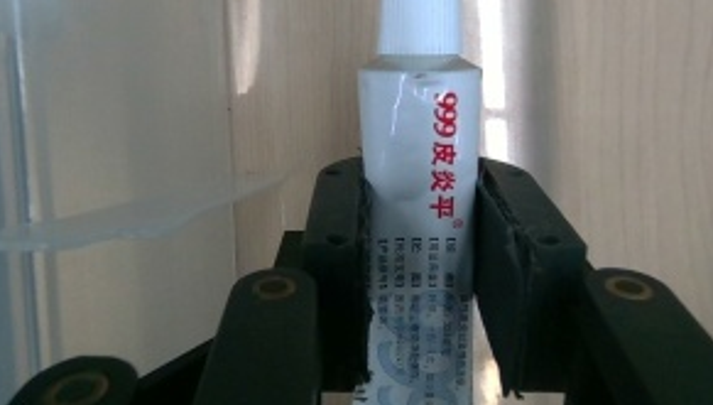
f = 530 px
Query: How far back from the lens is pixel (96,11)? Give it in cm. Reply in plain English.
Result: The distance between the lens and pixel (96,11) is 15 cm.
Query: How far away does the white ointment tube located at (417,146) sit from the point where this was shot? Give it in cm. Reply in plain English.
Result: Measured from the camera, the white ointment tube located at (417,146) is 9 cm away.
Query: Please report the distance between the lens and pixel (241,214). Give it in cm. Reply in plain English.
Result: From the viewpoint of this photo, pixel (241,214) is 16 cm away.
